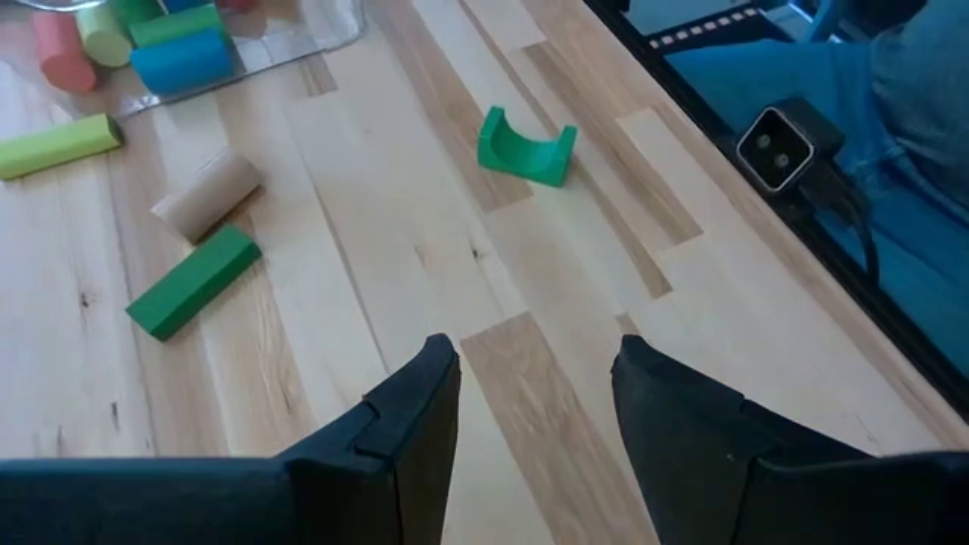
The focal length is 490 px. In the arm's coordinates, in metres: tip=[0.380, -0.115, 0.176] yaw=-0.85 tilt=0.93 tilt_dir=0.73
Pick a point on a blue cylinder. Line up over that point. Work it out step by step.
Blue cylinder: at (186, 62)
Spot straight below the gripper: (517, 493)
Gap right in the picture ≈ -0.226 m
Gap up in the picture ≈ 0.273 m
Picture right, in the arm's axes = (cos(yaw), sin(yaw)) = (cos(-0.85), sin(-0.85)) = (0.660, -0.751)
Picture up, in the arm's axes = (-sin(yaw), cos(yaw)) = (0.751, 0.660)
Move = gap right * picture right + gap up * picture up = -0.226 * (0.660, -0.751) + 0.273 * (0.751, 0.660) = (0.056, 0.350) m
Target = tip + move = (0.380, -0.115) + (0.056, 0.350) = (0.436, 0.235) m
Length of the move = sqrt(0.056^2 + 0.350^2) = 0.354 m
Already lined up (within 0.02 m)? 0.354 >= 0.02, so no
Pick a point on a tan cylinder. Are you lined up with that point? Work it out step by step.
Tan cylinder: at (193, 209)
Spot straight below the gripper: (517, 493)
Gap right in the picture ≈ -0.188 m
Gap up in the picture ≈ 0.149 m
Picture right, in the arm's axes = (cos(yaw), sin(yaw)) = (cos(-0.85), sin(-0.85)) = (0.660, -0.751)
Picture up, in the arm's axes = (-sin(yaw), cos(yaw)) = (0.751, 0.660)
Move = gap right * picture right + gap up * picture up = -0.188 * (0.660, -0.751) + 0.149 * (0.751, 0.660) = (-0.012, 0.240) m
Target = tip + move = (0.380, -0.115) + (-0.012, 0.240) = (0.368, 0.125) m
Length of the move = sqrt((-0.012)^2 + 0.240^2) = 0.240 m
Lined up (within 0.02 m)? 0.240 >= 0.02, so no
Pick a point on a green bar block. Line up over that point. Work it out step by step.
Green bar block: at (220, 259)
Spot straight below the gripper: (517, 493)
Gap right in the picture ≈ -0.170 m
Gap up in the picture ≈ 0.121 m
Picture right, in the arm's axes = (cos(yaw), sin(yaw)) = (cos(-0.85), sin(-0.85)) = (0.660, -0.751)
Picture up, in the arm's axes = (-sin(yaw), cos(yaw)) = (0.751, 0.660)
Move = gap right * picture right + gap up * picture up = -0.170 * (0.660, -0.751) + 0.121 * (0.751, 0.660) = (-0.021, 0.208) m
Target = tip + move = (0.380, -0.115) + (-0.021, 0.208) = (0.359, 0.093) m
Length of the move = sqrt((-0.021)^2 + 0.208^2) = 0.209 m
Already lined up (within 0.02 m)? 0.209 >= 0.02, so no
